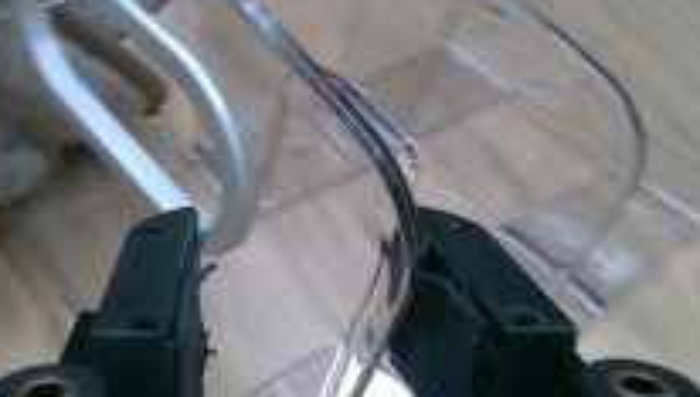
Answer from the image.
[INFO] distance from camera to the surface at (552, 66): 39 cm.
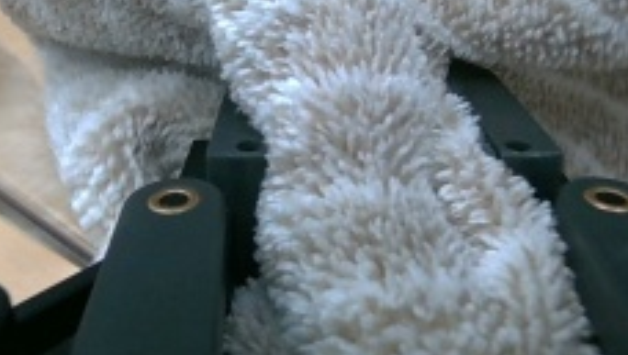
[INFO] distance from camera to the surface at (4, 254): 19 cm.
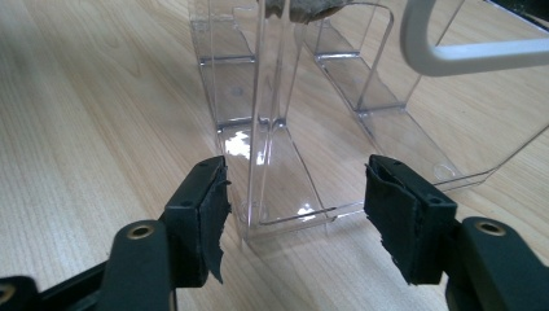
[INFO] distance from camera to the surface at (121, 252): 6 cm.
